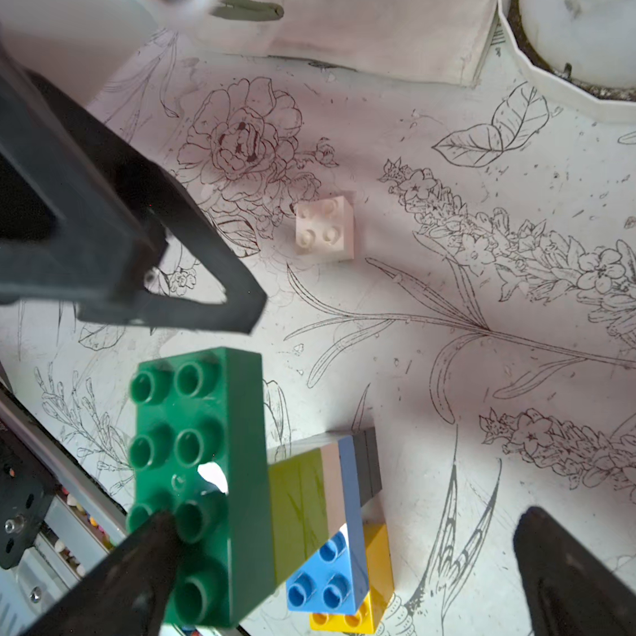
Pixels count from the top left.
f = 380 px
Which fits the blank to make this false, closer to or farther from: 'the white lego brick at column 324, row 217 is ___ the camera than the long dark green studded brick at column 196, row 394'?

closer to

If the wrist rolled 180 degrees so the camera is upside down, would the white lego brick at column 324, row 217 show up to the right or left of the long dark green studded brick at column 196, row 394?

left

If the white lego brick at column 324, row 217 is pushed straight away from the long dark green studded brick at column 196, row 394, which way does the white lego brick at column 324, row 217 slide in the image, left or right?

right

